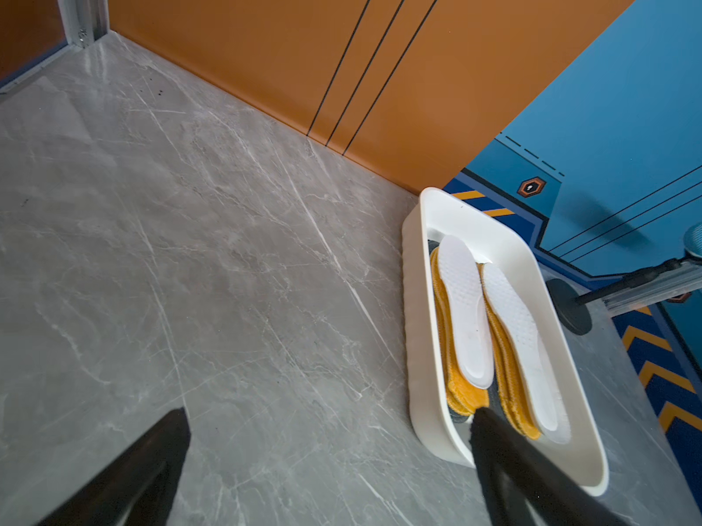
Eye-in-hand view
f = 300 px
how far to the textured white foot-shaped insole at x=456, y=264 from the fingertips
about 387 mm
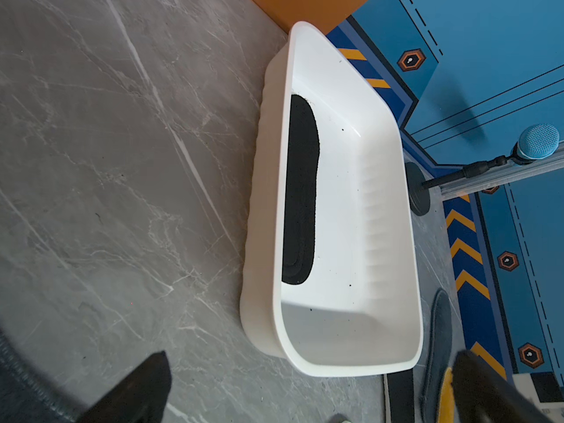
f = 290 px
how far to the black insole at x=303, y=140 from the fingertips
about 309 mm
